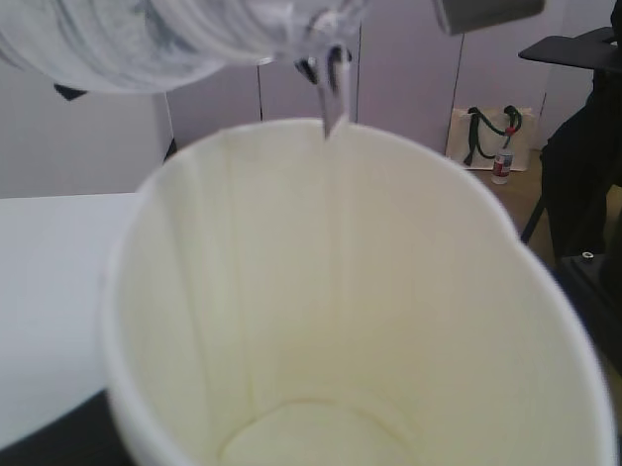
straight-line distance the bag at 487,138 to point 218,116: 1.11 m.
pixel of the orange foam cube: Not in view.
